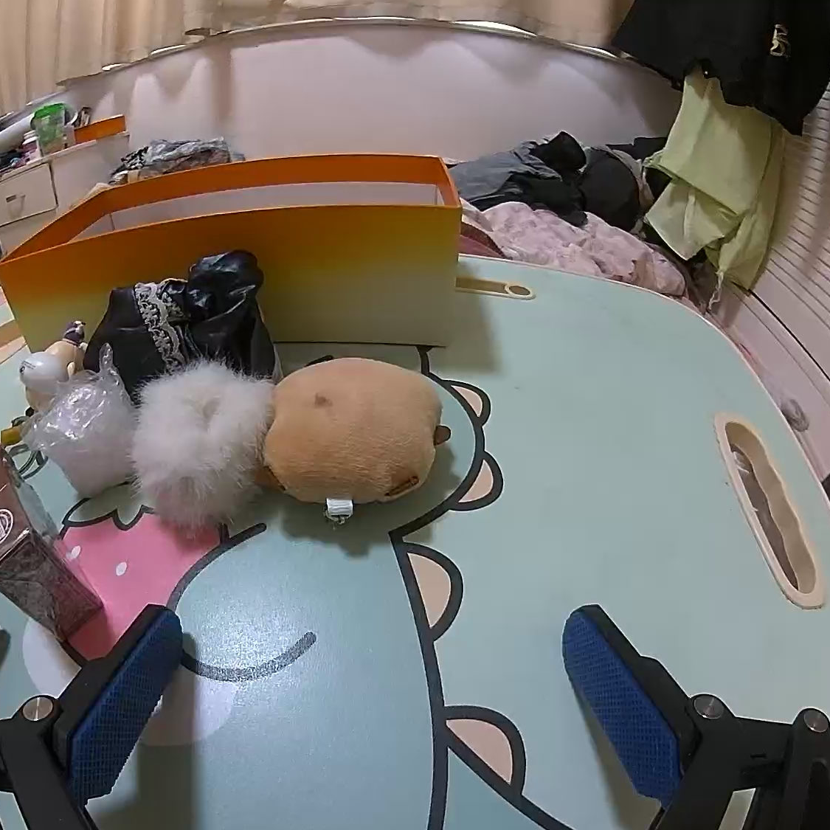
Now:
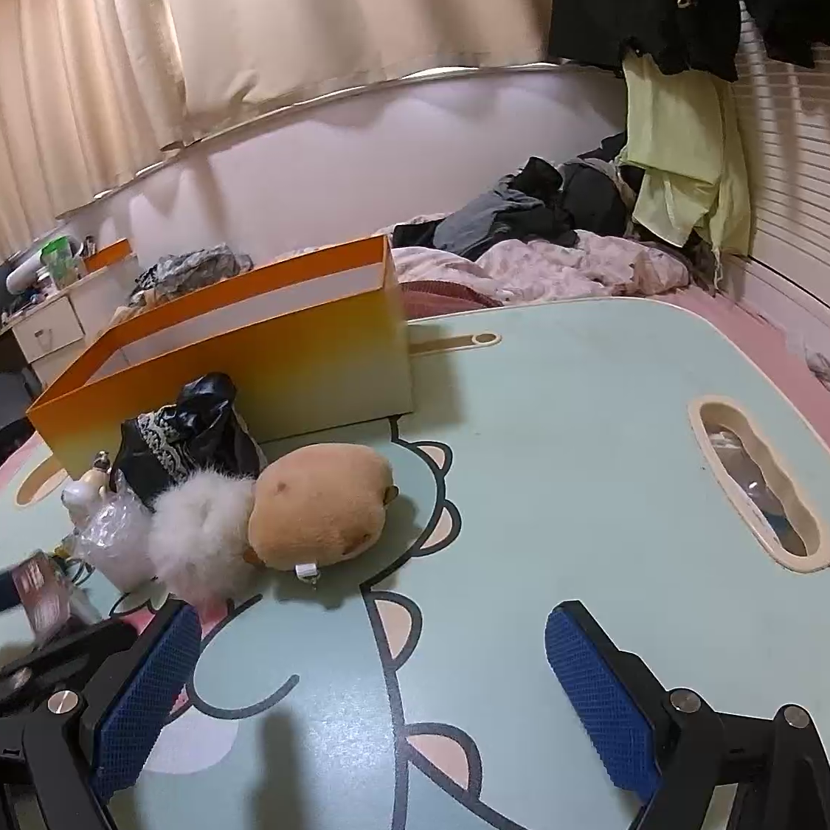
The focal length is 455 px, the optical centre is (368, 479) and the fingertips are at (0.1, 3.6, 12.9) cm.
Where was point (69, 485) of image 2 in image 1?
[30, 357]
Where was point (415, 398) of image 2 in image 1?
[450, 333]
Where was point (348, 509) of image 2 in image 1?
[401, 443]
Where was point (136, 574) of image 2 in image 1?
[105, 476]
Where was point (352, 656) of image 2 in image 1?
[380, 616]
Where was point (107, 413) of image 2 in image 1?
[85, 281]
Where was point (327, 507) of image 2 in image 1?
[378, 435]
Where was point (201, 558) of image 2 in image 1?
[203, 472]
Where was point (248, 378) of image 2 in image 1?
[274, 266]
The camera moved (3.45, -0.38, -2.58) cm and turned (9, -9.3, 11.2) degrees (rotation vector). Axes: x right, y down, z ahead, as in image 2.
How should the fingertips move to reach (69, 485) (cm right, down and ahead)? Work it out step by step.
Match in image 1: (30, 357)
Lens distortion: too large to triangulate
Depth ≈ 19.6 cm
Right of the camera ≈ -15.3 cm
Down from the camera ≈ 0.3 cm
From the fingertips = (right, down, depth) - fingertips = (-15.3, 0.3, 19.6) - (0.1, 3.6, 12.9) = (-15.4, -3.3, 6.7) cm
Between the fingers? no
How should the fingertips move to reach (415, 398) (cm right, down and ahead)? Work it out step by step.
Match in image 1: (450, 333)
Lens distortion: small
Corrected for the turn = (450, 333) rotated by (-9, 9.3, -11.2) degrees = (500, 384)
Shift in x = 500 - 415 = 85 px
Pixels from centre = 500 - 368 = 132 px
Depth = (focal length × move right - pixels from centre × move ahead) / shift = (455 × 3.45 - 132 × (-2.58)) / 85 = (1569.75 - (-340.56)) / 85 = 1910.31 / 85 = 22.5 cm
Right of the camera = (x - centre x) × depth / focal length = (415 - 368) × 22.5 / 455 = 2.3 cm
Down from the camera = (y - centre y) × depth / focal length = (398 - 479) × 22.5 / 455 = -4.0 cm
From the fingertips = (right, down, depth) - fingertips = (2.3, -4.0, 22.5) - (0.1, 3.6, 12.9) = (2.2, -7.6, 9.6) cm
Between the fingers? no
